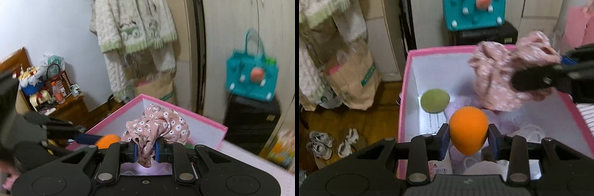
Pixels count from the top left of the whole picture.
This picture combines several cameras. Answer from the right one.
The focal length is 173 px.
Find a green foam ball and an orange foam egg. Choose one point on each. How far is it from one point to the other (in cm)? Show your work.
Green foam ball: pixel (435, 100), depth ≈ 27.5 cm
Orange foam egg: pixel (468, 129), depth ≈ 13.9 cm
Offset in the image plane ≈ 5.4 cm
Depth offset = 27.5 - 13.9 = 13.6 cm
Straight-line distance = √(offset in the image plane² + depth offset²) = √(5.4² + 13.6²) = 14.6 cm
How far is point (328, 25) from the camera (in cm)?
75.5
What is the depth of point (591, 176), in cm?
5.0
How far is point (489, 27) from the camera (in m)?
0.83
